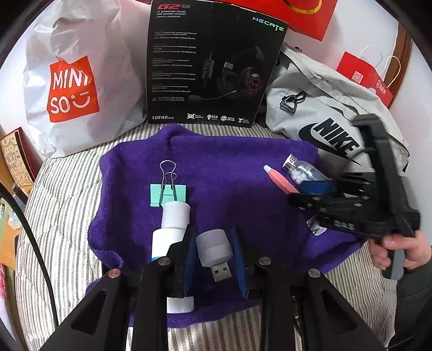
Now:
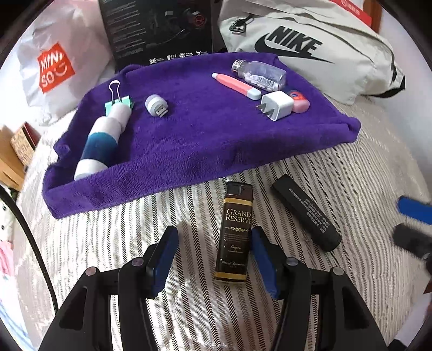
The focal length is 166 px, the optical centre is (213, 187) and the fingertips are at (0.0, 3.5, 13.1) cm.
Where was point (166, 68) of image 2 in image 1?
[220, 146]
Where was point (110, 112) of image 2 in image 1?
[168, 212]
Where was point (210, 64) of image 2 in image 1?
[262, 150]
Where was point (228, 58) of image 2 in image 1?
[279, 146]
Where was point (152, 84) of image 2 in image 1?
[201, 161]
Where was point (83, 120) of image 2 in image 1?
[118, 196]
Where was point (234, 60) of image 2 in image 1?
[288, 154]
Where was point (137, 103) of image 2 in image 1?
[189, 189]
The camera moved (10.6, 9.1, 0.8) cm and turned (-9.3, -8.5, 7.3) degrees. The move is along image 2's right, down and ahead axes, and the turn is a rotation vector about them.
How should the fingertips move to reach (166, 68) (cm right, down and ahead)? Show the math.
Match in image 1: (220, 146)
Lens distortion: too large to triangulate
Depth ≈ 20.5 cm
Right of the camera ≈ -7.4 cm
Down from the camera ≈ -18.8 cm
Offset = (right, down, depth) − fingertips = (-7.4, -18.8, 20.5) − (0.0, 3.5, 13.1) = (-7.4, -22.3, 7.4) cm
Would closing now pinch that exact spot? no
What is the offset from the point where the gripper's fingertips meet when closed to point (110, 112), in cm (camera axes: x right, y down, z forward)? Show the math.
Match in image 1: (168, 212)
Lens distortion: too large to triangulate
Depth ≈ 15.2 cm
Right of the camera ≈ -12.1 cm
Down from the camera ≈ -8.8 cm
Offset = (right, down, depth) − fingertips = (-12.1, -8.8, 15.2) − (0.0, 3.5, 13.1) = (-12.1, -12.3, 2.1) cm
Would closing now pinch that exact spot? no
